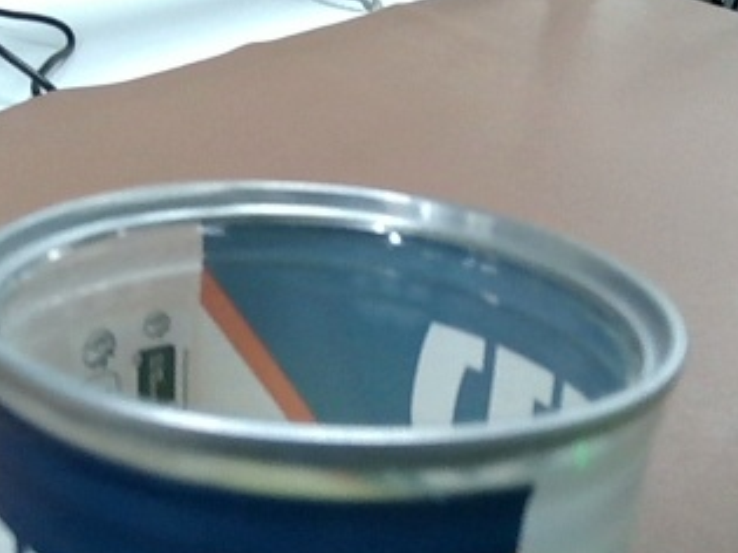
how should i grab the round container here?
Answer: gently around its sides, without squeezing hard
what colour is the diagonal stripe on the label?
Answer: orange
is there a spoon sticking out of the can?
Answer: no, there's no spoon in it.
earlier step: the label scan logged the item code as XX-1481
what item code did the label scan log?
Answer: XX-1481
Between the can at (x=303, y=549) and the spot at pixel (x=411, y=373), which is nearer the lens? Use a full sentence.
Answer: Of the spot at pixel (x=411, y=373) and the can at (x=303, y=549), the camera is closer to the can at (x=303, y=549).
